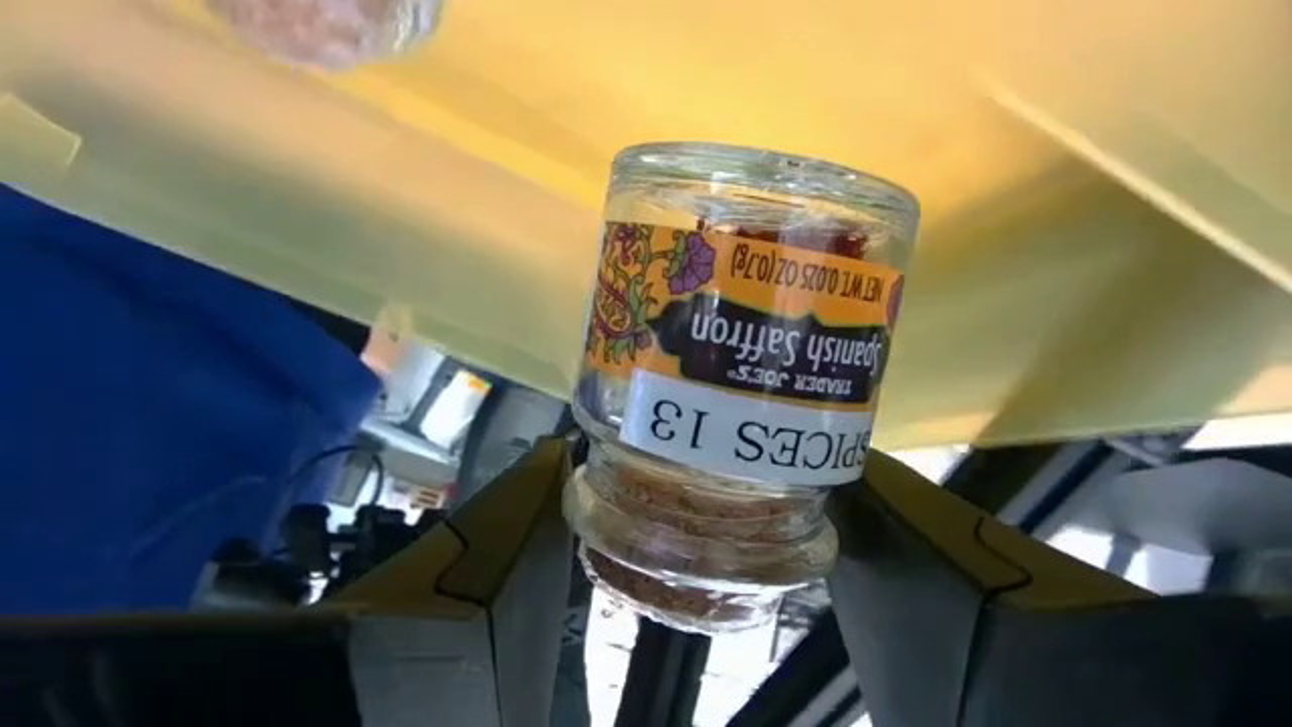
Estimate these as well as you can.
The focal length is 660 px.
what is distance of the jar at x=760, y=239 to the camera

That's 74mm.

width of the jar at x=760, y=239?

Probably around 38mm.

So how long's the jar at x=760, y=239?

Roughly 57mm at its longest.

